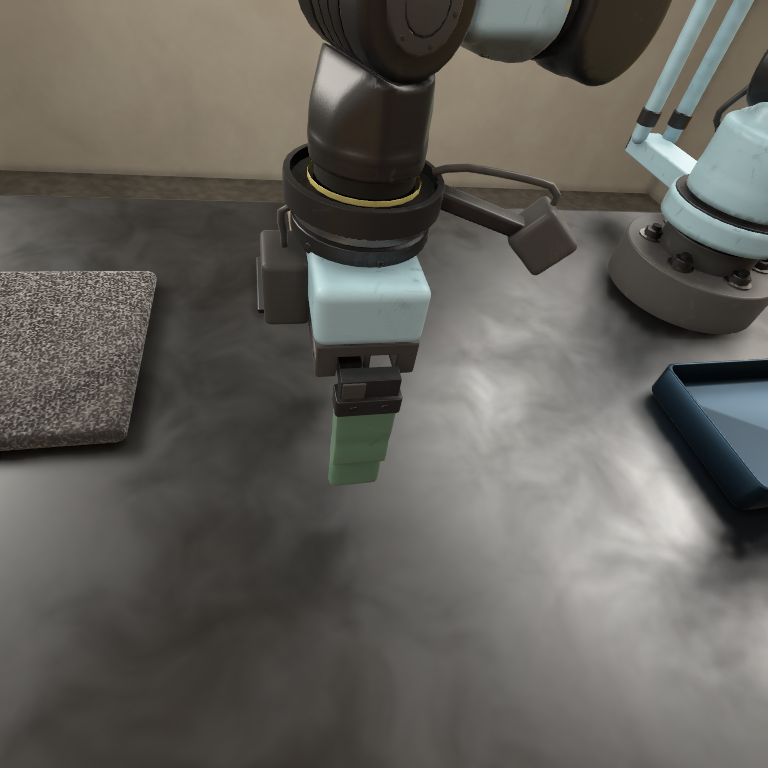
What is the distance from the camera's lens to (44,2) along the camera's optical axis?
163.1 centimetres

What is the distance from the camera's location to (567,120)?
2268mm

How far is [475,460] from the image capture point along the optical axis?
0.346 meters

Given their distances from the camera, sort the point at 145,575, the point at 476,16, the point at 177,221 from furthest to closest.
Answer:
the point at 177,221 → the point at 145,575 → the point at 476,16

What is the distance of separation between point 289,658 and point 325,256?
0.658 ft

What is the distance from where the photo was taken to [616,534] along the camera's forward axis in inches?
12.61

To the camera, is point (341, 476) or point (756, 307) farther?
point (756, 307)

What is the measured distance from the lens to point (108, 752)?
0.214m

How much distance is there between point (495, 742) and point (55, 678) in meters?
0.213

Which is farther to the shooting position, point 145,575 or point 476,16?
point 145,575

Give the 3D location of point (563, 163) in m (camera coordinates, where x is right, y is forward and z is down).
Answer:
(0.899, 2.427, -1.104)

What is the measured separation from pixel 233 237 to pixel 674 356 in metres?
0.446

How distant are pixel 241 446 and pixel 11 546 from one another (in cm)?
13.4

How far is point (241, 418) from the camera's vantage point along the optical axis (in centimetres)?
34.5

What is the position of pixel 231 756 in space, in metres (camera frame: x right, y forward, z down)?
(-0.069, 0.219, 0.168)

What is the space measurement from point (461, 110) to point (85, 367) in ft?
7.334

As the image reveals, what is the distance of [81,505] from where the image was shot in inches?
11.33

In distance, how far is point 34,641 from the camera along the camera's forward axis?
0.784 ft

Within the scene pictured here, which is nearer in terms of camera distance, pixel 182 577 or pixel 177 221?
pixel 182 577

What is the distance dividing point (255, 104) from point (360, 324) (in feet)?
7.058

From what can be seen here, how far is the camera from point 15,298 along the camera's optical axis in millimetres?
378

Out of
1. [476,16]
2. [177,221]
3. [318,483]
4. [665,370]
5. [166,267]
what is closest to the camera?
[476,16]

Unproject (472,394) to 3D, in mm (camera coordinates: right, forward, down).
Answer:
(71, 389, 8)
